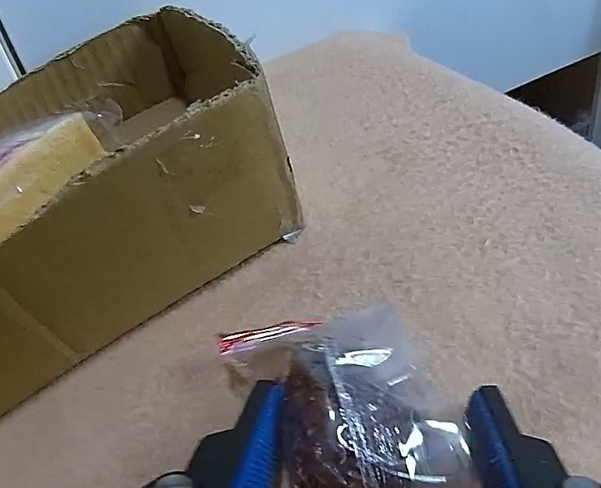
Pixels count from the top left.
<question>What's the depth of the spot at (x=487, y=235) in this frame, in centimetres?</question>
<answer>Around 15.9 centimeters</answer>
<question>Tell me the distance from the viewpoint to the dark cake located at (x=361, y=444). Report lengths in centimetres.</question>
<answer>Around 9.7 centimeters</answer>
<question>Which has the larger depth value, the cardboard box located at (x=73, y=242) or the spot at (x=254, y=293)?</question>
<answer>The spot at (x=254, y=293)</answer>
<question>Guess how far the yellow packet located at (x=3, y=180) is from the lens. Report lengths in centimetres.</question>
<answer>Around 17.0 centimeters</answer>
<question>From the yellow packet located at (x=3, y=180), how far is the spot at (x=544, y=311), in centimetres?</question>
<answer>Around 20.7 centimeters</answer>
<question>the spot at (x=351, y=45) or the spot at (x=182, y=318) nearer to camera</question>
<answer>The spot at (x=182, y=318)</answer>
